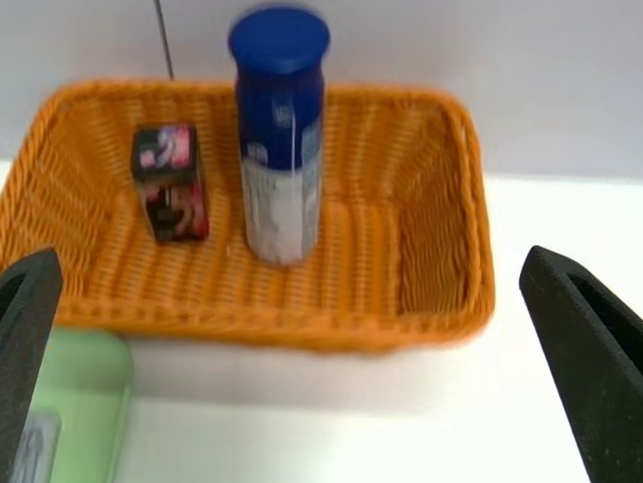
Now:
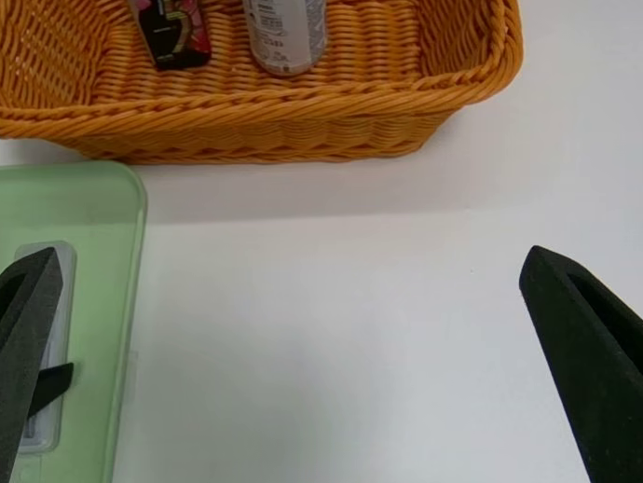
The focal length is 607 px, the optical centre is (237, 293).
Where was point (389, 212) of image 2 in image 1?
[363, 413]
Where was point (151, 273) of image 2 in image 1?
[132, 451]
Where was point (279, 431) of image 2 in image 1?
out of view
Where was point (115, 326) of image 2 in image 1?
out of view
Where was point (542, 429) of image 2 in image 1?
out of view
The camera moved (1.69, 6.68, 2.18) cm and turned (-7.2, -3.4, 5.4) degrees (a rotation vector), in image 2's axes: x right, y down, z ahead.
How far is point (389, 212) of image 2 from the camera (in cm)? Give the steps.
Same point in image 1: (363, 413)
Lens distortion: small
Without the rotation = (363, 413) rotated by (7.2, 3.4, -5.4) degrees = (406, 323)
Disparity in y = 323 - 212 = 111 px
Pixels from centre = 323 - 293 = 30 px
Depth = (focal length * move down - pixels from centre * move ahead) / disparity = (607 * 6.68 - 30 * 2.18) / 111 = (4054.76 - 65.4) / 111 = 3989.36 / 111 = 35.9 cm
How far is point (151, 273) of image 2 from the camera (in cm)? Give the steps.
Same point in image 1: (132, 451)
Lens distortion: small
Without the rotation = (132, 451) rotated by (7.2, 3.4, -5.4) degrees = (182, 378)
Disparity in y = 378 - 273 = 105 px
Pixels from centre = 378 - 293 = 85 px
Depth = (focal length * move down - pixels from centre * move ahead) / disparity = (607 * 6.68 - 85 * 2.18) / 105 = (4054.76 - 185.3) / 105 = 3869.46 / 105 = 36.9 cm
